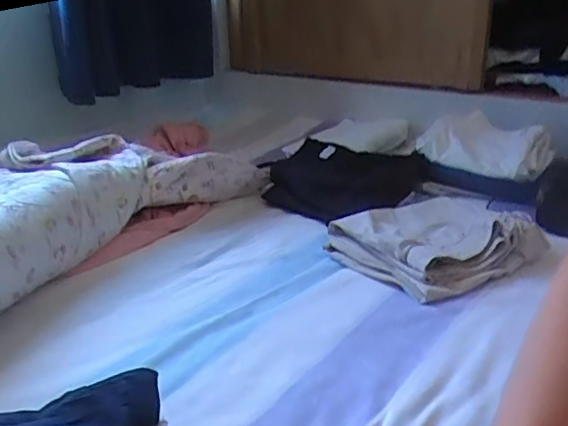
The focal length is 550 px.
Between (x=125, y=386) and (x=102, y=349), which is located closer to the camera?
(x=125, y=386)

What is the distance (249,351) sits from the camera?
0.69 metres

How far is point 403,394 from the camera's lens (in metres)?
0.61

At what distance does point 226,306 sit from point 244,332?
2.75 inches

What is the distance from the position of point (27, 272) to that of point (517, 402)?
0.65 metres

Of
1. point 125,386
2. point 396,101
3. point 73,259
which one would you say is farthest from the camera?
point 396,101

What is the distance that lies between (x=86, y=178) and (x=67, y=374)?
1.147 feet

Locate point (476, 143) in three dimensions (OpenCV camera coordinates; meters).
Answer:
(0.384, -0.138, 1.105)

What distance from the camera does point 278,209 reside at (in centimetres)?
108.3

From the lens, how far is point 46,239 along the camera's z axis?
0.80 m

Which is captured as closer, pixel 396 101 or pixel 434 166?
pixel 434 166

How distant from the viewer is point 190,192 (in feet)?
3.35

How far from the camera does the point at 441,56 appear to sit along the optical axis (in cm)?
127.4

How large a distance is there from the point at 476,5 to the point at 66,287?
105.7 cm

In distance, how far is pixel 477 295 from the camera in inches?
30.91

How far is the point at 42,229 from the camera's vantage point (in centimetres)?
79.5

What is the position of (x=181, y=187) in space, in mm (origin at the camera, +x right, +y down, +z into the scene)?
(-188, -47, 1001)

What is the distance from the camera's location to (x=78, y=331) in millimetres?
723

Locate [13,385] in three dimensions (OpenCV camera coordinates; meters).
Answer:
(-0.313, 0.200, 0.626)

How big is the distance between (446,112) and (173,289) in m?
0.73

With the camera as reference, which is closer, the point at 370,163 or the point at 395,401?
the point at 395,401

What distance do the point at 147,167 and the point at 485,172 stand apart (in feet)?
2.08

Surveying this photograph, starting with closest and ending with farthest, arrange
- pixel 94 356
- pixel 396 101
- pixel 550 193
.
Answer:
pixel 94 356, pixel 550 193, pixel 396 101
